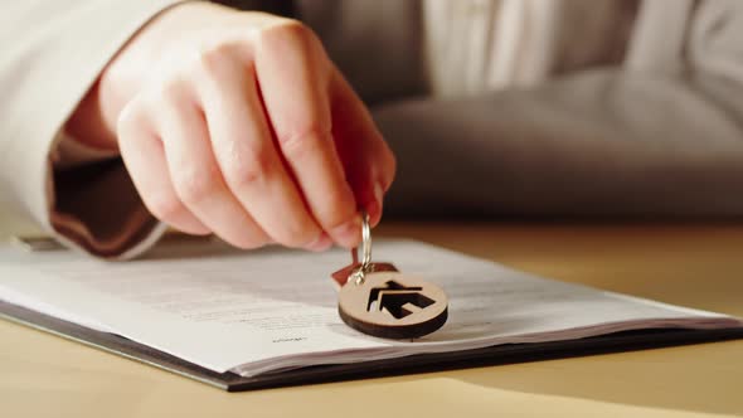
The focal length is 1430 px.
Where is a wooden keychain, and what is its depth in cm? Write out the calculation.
Position in the image: (387, 297)
Endpoints: (340, 270), (438, 327)
Size in the image = √((438 − 340)² + (327 − 270)²) = 113 px
True size ≈ 3.7 cm
Depth = focal length × true size ÷ size in the image = 1430 × 3.7 ÷ 113 = 46.8 cm
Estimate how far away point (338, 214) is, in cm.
51.5
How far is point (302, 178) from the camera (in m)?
0.510
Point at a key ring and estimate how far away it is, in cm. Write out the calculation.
Position in the image: (364, 251)
Endpoints: (360, 283), (367, 213)
Size in the image = √((367 − 360)² + (283 − 213)²) = 70 px
True size ≈ 2.5 cm
Depth = focal length × true size ÷ size in the image = 1430 × 2.5 ÷ 70 = 51.1 cm
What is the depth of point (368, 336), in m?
0.450
